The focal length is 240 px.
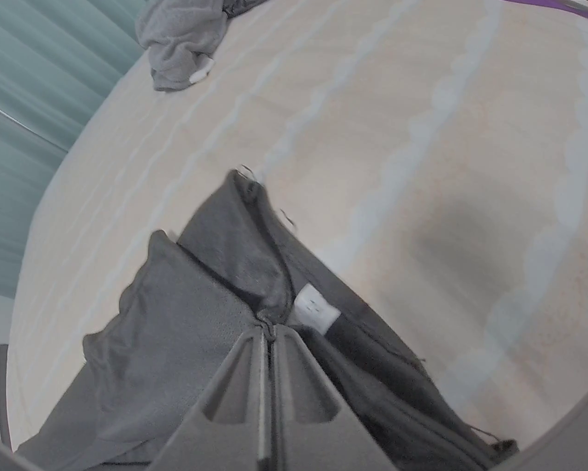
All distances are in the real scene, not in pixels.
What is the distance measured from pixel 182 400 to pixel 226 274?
0.241ft

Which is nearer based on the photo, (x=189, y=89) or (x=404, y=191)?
(x=404, y=191)

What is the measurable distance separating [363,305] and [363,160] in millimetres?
74

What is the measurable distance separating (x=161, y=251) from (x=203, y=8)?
1.287 feet

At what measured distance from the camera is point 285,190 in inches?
5.54

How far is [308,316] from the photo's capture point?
0.343 feet

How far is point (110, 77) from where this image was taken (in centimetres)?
93.7

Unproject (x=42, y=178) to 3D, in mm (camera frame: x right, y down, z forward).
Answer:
(-1659, -334, 1035)

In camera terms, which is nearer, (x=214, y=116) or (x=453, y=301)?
(x=453, y=301)

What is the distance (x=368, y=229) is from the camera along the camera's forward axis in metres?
0.112

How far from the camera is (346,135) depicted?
133 millimetres

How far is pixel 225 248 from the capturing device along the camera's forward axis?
0.420ft

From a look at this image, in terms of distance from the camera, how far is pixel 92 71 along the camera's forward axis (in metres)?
0.853

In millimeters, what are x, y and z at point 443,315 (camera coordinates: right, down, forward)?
(60, 33, 87)

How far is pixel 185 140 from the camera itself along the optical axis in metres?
0.214

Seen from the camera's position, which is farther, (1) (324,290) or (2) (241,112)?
(2) (241,112)

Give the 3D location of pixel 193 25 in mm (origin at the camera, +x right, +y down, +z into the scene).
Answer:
(-141, -308, 251)

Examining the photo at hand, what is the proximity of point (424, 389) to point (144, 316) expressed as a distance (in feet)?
0.532

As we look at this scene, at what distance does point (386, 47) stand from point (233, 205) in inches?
6.22

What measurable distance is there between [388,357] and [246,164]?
0.466ft

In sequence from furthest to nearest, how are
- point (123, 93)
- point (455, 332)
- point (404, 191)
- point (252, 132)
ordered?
point (123, 93) → point (252, 132) → point (404, 191) → point (455, 332)

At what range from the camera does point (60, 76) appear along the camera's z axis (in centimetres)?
75.5

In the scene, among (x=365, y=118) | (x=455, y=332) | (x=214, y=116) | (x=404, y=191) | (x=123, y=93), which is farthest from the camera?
(x=123, y=93)
